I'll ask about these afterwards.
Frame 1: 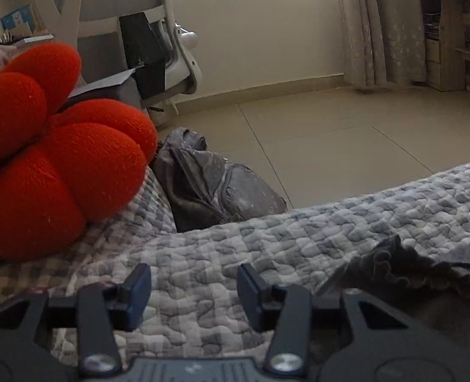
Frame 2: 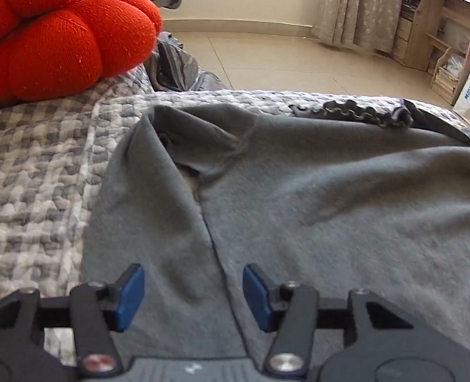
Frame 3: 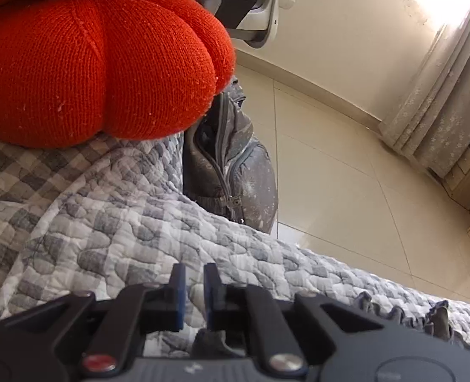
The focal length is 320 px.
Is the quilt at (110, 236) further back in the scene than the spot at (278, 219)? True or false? false
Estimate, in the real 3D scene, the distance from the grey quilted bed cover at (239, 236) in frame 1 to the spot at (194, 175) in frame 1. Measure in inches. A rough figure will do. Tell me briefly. roughly 14 inches
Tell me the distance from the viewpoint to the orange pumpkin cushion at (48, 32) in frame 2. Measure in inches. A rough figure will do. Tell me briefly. Close to 13 inches.
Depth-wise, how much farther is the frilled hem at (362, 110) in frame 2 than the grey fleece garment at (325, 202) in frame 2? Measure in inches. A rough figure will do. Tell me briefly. Close to 3 inches.
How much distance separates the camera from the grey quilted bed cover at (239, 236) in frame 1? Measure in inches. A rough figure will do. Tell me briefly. Looks like 13 inches.
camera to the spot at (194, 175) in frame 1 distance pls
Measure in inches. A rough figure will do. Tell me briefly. Looks like 26 inches.
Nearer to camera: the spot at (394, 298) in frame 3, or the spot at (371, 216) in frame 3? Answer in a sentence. The spot at (394, 298) in frame 3 sits closer.
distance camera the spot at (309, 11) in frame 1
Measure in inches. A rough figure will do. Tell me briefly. Approximately 75 inches.
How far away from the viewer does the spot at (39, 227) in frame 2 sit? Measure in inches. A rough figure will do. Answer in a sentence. Its depth is about 9 inches.
